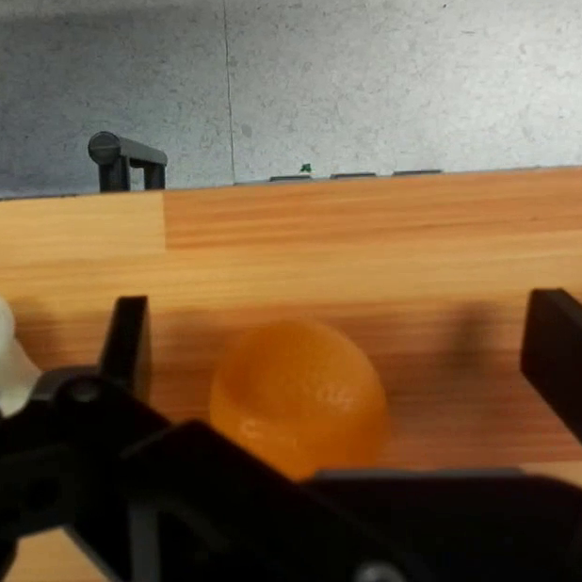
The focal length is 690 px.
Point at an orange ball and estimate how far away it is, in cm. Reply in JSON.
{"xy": [298, 404], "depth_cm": 15.9}
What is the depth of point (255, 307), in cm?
18.8
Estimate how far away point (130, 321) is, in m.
0.140
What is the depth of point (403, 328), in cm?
18.6
